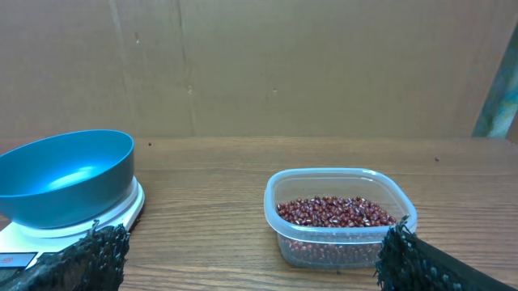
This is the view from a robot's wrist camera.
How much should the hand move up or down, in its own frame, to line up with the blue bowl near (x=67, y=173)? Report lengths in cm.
Down: 13.3 cm.

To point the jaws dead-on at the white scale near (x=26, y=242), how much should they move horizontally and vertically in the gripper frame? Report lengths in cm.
Left: 27.4 cm, down: 16.3 cm.

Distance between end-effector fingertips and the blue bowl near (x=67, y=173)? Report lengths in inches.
Roughly 16.3 in.

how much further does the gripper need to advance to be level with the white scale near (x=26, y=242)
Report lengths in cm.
Roughly 15.9 cm.

